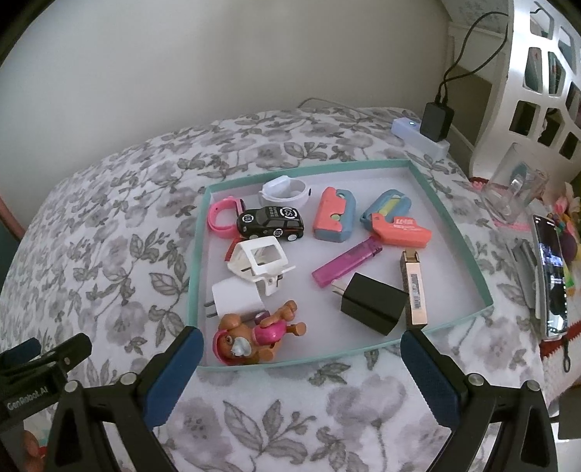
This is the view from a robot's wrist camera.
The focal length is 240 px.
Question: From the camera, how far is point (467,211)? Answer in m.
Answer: 0.273 m

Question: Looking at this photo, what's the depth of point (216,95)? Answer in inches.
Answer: 19.8 in

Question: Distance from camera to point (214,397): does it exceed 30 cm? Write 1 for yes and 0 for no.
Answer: 0

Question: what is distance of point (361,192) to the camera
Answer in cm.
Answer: 30.5 cm

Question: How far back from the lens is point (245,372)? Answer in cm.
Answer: 18.6 cm

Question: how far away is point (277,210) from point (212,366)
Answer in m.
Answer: 0.167 m

